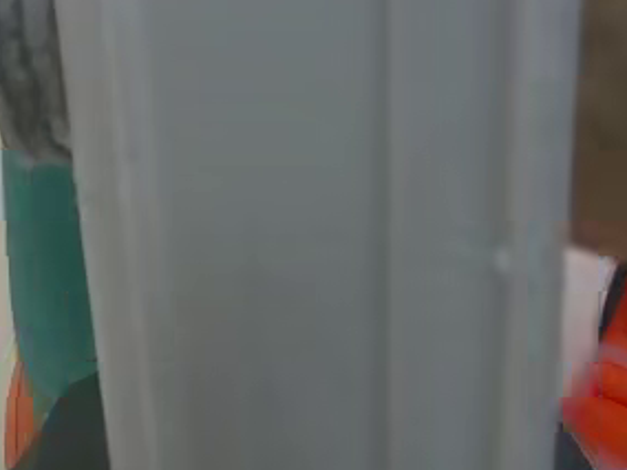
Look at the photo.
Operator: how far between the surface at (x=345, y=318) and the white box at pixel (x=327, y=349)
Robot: 0.2 cm
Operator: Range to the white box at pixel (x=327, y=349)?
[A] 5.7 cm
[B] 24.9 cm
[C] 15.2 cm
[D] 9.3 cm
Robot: [A]
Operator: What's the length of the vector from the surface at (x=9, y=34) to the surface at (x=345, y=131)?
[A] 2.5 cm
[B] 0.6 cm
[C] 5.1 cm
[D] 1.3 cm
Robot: [A]
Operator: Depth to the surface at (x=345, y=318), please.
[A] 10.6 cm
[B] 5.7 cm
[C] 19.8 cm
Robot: [B]
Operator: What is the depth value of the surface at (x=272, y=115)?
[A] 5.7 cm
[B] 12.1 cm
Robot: [A]
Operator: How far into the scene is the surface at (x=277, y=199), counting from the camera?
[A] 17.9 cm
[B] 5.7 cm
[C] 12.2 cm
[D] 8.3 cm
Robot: [B]
